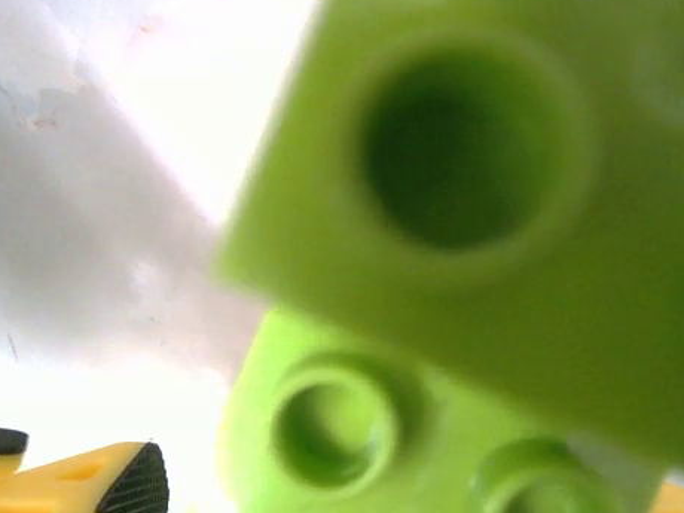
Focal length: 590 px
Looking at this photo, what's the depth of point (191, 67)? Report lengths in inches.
6 inches
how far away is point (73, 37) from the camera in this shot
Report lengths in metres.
0.16 metres
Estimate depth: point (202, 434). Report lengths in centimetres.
15 centimetres
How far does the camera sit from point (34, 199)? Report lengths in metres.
0.16 metres
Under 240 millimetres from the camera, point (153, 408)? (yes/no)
Yes
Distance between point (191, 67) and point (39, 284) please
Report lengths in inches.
3 inches
